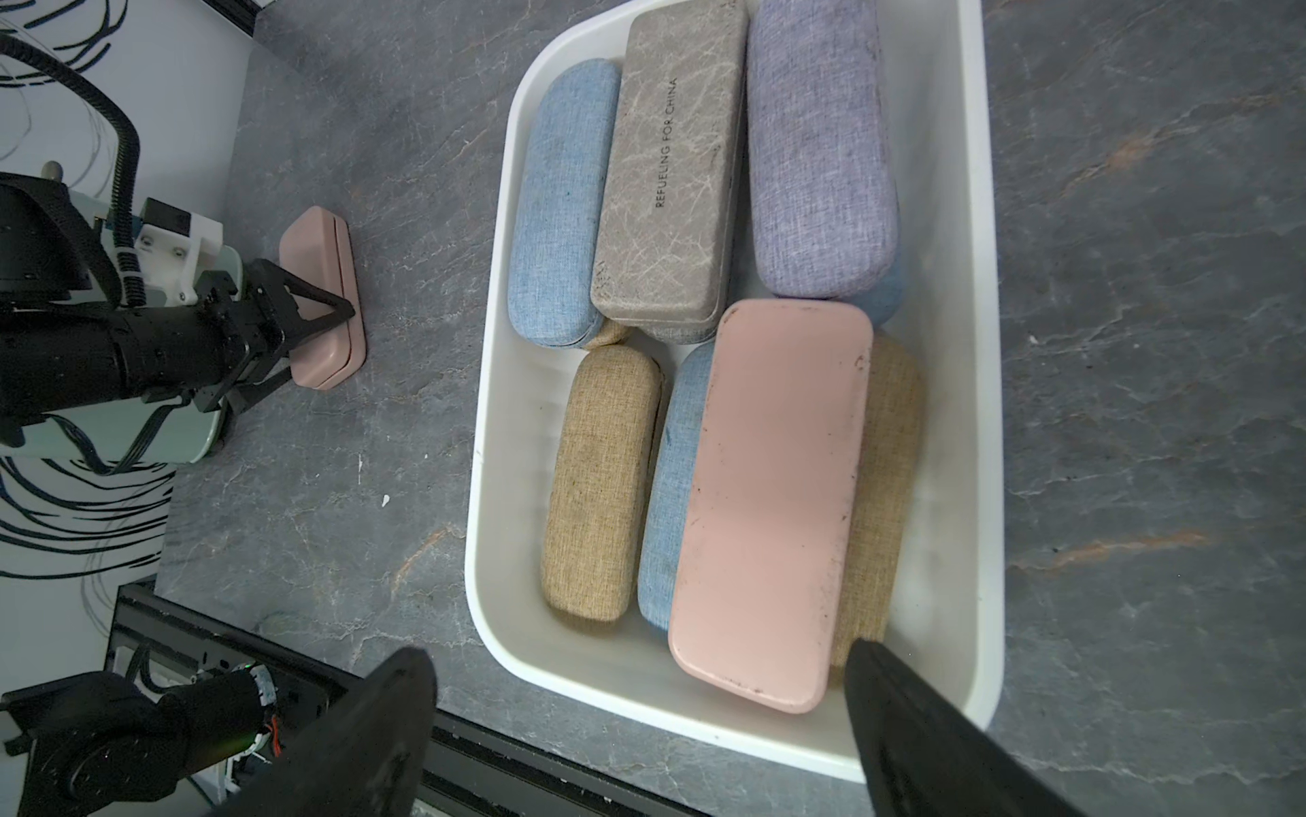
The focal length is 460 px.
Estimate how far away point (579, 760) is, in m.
0.29
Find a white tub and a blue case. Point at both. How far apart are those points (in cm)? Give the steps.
White tub: pixel (614, 670), depth ≈ 23.7 cm
Blue case: pixel (555, 316), depth ≈ 25.4 cm
Offset in the image plane ≈ 17.8 cm
Depth offset = 25.4 - 23.7 = 1.7 cm
Total distance = √(offset in the image plane² + depth offset²) = √(17.8² + 1.7²) = 17.9 cm
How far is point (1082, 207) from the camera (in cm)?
22.5
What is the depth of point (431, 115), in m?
0.44
